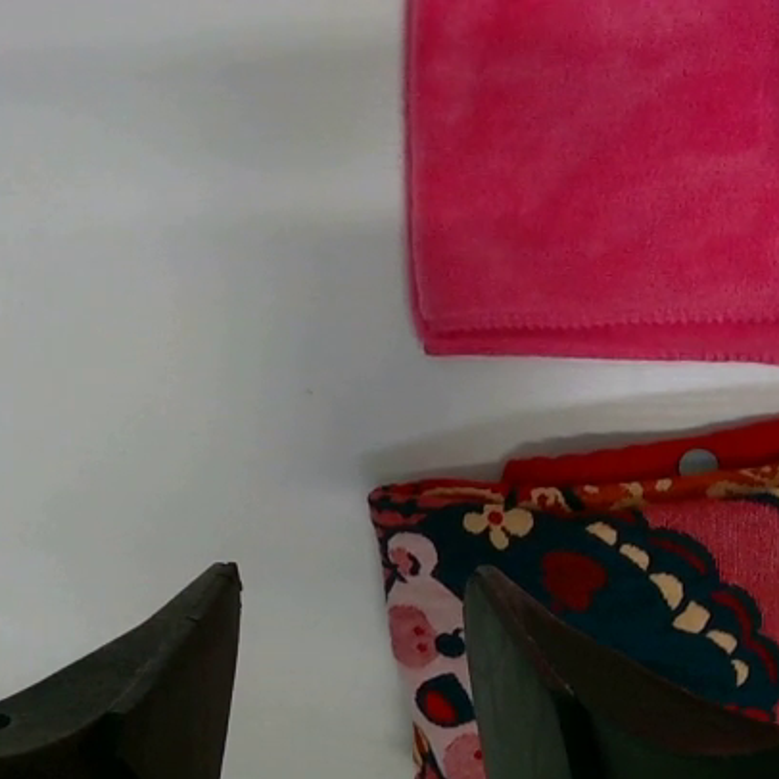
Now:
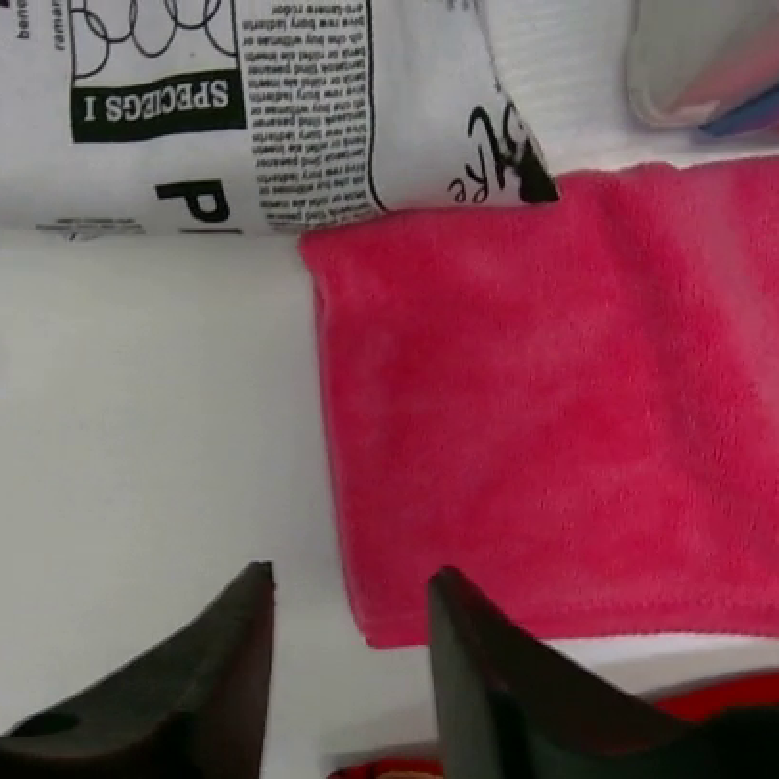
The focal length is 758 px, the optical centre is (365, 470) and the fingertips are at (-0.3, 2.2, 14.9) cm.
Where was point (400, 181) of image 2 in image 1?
out of view
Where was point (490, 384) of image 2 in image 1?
[591, 51]
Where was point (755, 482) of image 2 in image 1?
out of view
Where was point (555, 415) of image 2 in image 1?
[657, 92]
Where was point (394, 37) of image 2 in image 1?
out of view
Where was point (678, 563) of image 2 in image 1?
[763, 273]
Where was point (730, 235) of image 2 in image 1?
out of view
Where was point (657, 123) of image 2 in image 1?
out of view
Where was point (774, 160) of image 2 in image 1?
out of view
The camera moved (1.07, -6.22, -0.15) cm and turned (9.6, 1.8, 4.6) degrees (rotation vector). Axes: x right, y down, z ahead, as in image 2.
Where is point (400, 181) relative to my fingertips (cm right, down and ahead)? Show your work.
Match in image 1: out of view, so can't triangulate
Depth ≈ 20.6 cm
Right of the camera = (x - centre x) * depth / focal length = (400 - 365) * 20.6 / 758 = 1.0 cm
Down from the camera = (y - centre y) * depth / focal length = (181 - 470) * 20.6 / 758 = -7.9 cm
From the fingertips = (right, down, depth) - fingertips = (1.0, -7.9, 20.6) - (-0.3, 2.2, 14.9) = (1.3, -10.1, 5.7) cm
Between the fingers? no
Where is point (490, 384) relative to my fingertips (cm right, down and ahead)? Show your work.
Match in image 1: (591, 51)
Lens distortion: small
Without the rotation = (591, 51) rotated by (-9.6, -1.8, -4.6) degrees = (523, 192)
Disparity in y = 192 - 384 = -192 px
Pixels from centre = 192 - 470 = -278 px
Depth = (focal length * move down - pixels from centre * move ahead) / disparity = (758 * (-6.22) - (-278) * (-0.15)) / (-192) = (-4714.76 - 41.7) / (-192) = -4756.46 / (-192) = 24.8 cm
Right of the camera = (x - centre x) * depth / focal length = (490 - 365) * 24.8 / 758 = 4.1 cm
Down from the camera = (y - centre y) * depth / focal length = (384 - 470) * 24.8 / 758 = -2.8 cm
From the fingertips = (right, down, depth) - fingertips = (4.1, -2.8, 24.8) - (-0.3, 2.2, 14.9) = (4.4, -5.0, 9.9) cm
Between the fingers? no
